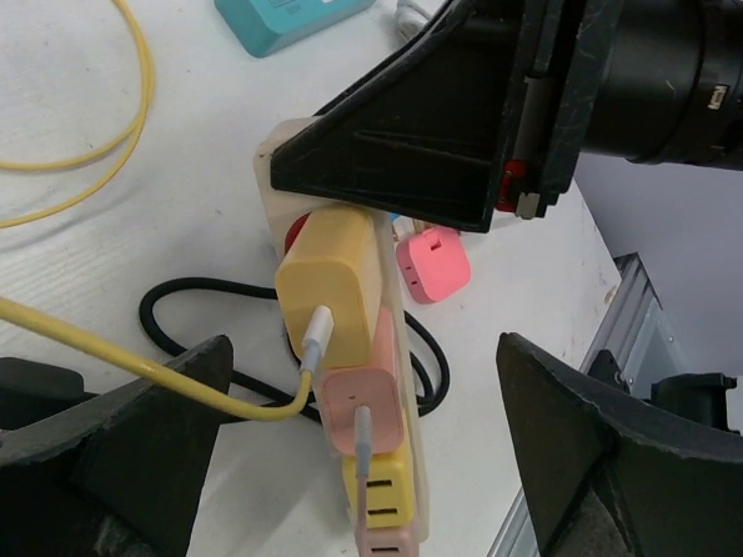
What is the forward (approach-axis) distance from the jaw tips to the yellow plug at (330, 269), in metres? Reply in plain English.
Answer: Along the gripper's pointing direction, the yellow plug at (330, 269) lies ahead of the fingertips by 0.014 m.
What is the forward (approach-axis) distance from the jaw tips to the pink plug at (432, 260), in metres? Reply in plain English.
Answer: Along the gripper's pointing direction, the pink plug at (432, 260) lies ahead of the fingertips by 0.183 m.
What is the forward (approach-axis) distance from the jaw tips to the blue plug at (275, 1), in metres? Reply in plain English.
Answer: Along the gripper's pointing direction, the blue plug at (275, 1) lies ahead of the fingertips by 0.265 m.
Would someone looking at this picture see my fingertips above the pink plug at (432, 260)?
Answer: No.
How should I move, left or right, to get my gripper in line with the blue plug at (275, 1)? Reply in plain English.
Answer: Measured against the claw, the blue plug at (275, 1) lies left.
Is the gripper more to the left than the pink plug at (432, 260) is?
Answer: Yes
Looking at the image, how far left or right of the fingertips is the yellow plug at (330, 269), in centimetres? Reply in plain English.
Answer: The lateral offset of the yellow plug at (330, 269) from the gripper fingertips is 1.0 cm to the left.
